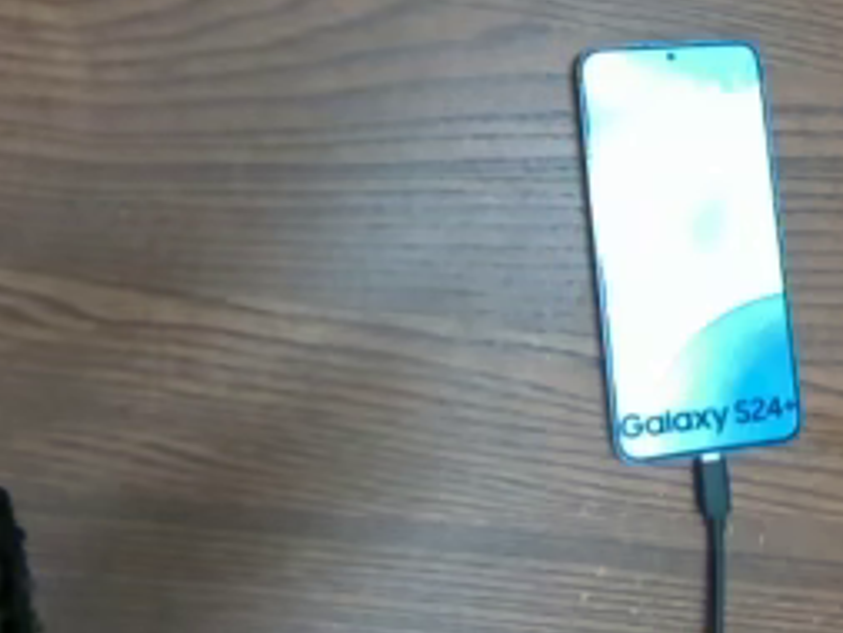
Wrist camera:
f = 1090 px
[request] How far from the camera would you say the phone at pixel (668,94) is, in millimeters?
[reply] 421 millimeters
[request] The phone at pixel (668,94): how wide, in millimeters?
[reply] 75 millimeters
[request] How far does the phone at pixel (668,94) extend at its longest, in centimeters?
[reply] 15.7 centimeters
